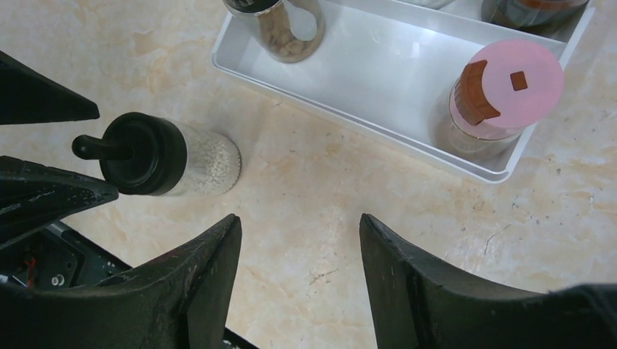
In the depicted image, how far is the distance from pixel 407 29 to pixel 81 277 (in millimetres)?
452

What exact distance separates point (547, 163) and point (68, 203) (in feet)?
1.110

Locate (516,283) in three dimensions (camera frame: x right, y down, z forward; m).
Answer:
(0.167, 0.086, 0.250)

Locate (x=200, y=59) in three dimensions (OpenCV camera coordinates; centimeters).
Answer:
(-11.9, -12.8, 34.4)

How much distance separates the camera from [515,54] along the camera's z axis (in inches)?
6.23

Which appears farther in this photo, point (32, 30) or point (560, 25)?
point (32, 30)

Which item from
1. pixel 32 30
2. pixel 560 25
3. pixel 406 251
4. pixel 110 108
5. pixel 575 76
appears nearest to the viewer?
pixel 406 251

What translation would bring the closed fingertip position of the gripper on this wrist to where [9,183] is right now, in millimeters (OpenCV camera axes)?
(-141, -17, 2)

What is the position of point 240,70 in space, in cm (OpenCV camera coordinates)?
(-7.1, -11.0, 32.5)

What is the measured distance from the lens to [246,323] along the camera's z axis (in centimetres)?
31.5

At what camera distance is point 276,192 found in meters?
0.312

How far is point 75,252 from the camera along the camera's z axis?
372 mm

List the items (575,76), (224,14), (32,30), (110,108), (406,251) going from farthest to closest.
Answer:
(32,30) > (110,108) > (224,14) > (575,76) > (406,251)

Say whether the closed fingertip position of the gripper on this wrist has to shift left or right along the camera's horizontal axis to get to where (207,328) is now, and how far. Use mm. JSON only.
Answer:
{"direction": "left", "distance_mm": 28}

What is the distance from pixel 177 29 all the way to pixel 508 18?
1.067 feet

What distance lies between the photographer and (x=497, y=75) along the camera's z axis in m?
0.160

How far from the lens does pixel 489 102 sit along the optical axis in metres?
0.161

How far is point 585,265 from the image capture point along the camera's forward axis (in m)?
0.237

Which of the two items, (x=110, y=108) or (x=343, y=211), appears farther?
(x=110, y=108)

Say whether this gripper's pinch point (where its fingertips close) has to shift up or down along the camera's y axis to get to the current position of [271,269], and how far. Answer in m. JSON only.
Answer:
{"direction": "down", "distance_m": 0.071}

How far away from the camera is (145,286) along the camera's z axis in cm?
6.7

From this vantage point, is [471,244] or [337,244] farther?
[337,244]

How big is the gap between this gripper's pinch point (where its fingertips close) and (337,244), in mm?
153

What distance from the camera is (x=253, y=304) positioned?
1.028ft

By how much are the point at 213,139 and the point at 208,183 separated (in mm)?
43

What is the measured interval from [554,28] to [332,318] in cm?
29.1

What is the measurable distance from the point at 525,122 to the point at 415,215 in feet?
0.439
